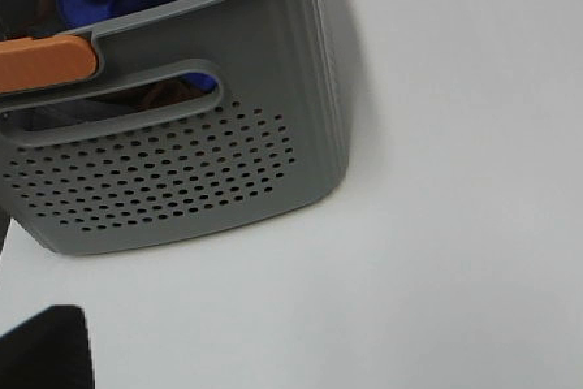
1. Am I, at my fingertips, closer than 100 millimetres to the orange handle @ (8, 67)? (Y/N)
N
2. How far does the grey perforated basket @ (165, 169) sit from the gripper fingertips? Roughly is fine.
About 29 centimetres from the grey perforated basket @ (165, 169).
